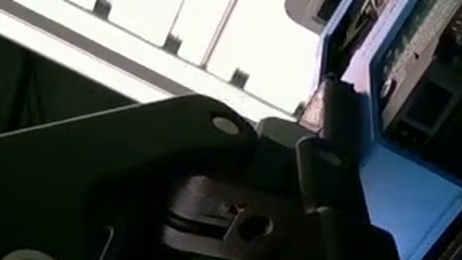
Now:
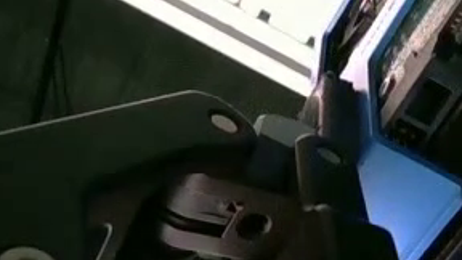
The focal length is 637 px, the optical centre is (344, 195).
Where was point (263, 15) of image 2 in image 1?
[238, 77]
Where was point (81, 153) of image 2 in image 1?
on the gripper
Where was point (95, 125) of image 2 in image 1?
on the gripper
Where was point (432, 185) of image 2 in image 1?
moved
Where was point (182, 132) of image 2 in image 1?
on the gripper
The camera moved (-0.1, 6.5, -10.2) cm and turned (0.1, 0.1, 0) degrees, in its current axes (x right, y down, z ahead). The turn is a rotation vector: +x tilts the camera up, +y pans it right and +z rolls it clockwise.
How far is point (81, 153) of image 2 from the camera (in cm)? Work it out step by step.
In image 1: it moves with the camera, so can't triangulate
Estimated depth ≈ 8.7 cm
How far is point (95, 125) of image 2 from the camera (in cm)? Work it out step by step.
In image 1: it moves with the camera, so can't triangulate
Estimated depth ≈ 9.4 cm
